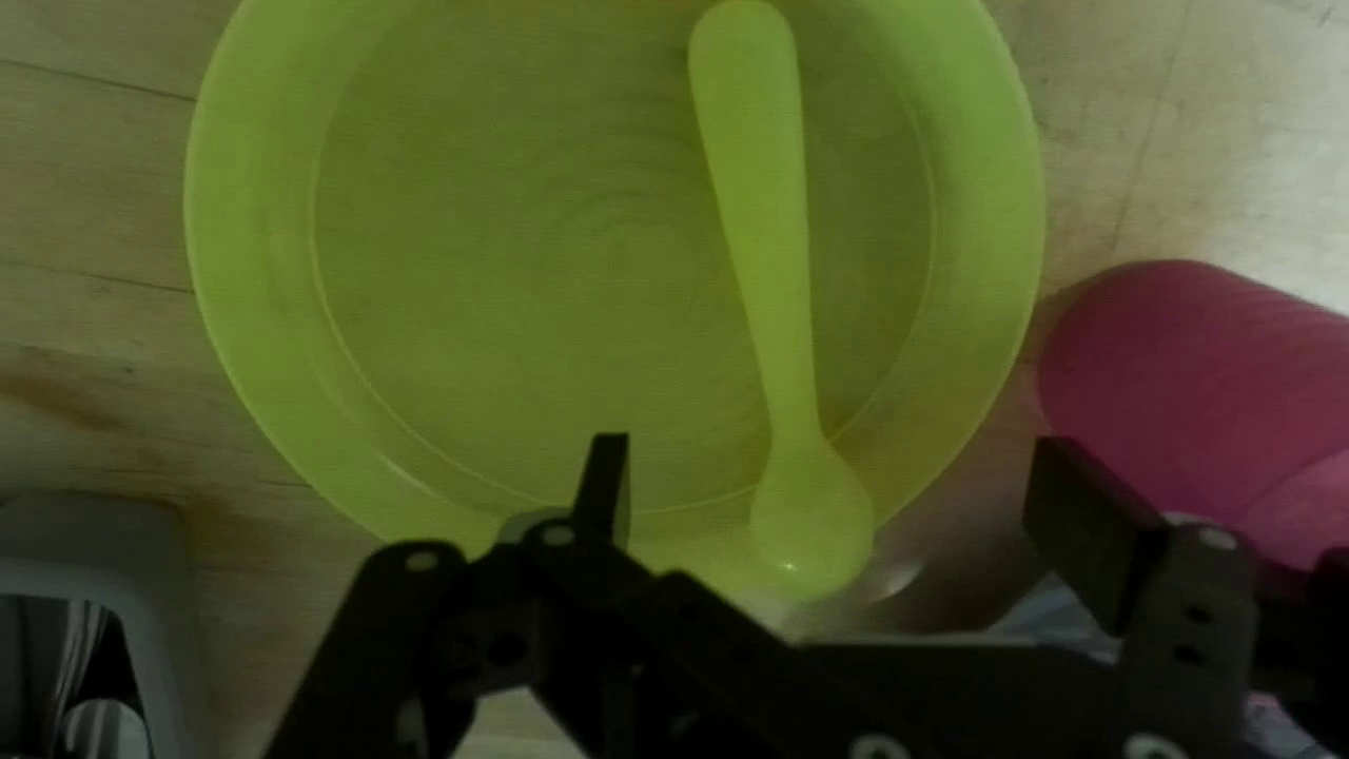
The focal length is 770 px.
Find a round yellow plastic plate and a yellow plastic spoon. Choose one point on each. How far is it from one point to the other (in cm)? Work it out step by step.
Round yellow plastic plate: pixel (474, 265), depth: about 18.6 cm
Yellow plastic spoon: pixel (779, 307), depth: about 19.0 cm
Gap across the image: about 7.4 cm
Depth gap = 19.0 - 18.6 = 0.4 cm
Total distance = sqrt(gap across the image^2 + depth gap^2) = sqrt(7.4^2 + 0.4^2) = 7.4 cm
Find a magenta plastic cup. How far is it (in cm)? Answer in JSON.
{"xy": [1212, 391], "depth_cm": 15.3}
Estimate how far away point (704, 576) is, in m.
0.221
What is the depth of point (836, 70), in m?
0.168
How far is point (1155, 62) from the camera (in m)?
0.172
